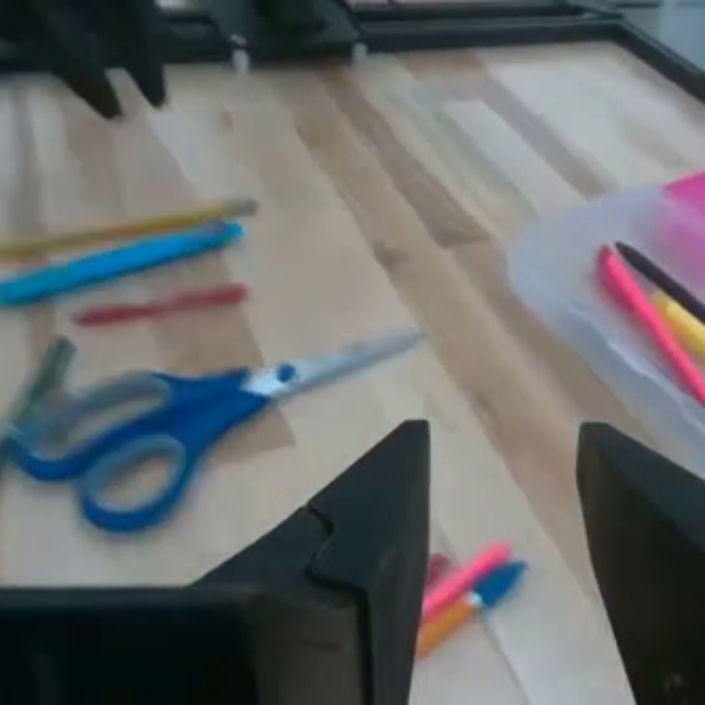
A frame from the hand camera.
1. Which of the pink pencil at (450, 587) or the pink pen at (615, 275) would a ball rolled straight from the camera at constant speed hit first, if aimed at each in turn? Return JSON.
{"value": "the pink pencil"}
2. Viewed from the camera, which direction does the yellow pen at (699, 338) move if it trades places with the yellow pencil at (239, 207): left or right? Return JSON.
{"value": "left"}
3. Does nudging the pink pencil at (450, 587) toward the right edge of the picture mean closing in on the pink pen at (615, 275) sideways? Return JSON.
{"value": "yes"}
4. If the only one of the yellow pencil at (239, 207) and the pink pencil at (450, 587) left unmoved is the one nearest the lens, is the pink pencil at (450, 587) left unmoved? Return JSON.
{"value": "yes"}
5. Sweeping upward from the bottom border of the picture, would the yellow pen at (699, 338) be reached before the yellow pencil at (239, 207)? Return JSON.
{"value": "yes"}
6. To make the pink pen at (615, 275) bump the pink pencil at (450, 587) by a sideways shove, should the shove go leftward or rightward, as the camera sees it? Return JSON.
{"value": "leftward"}
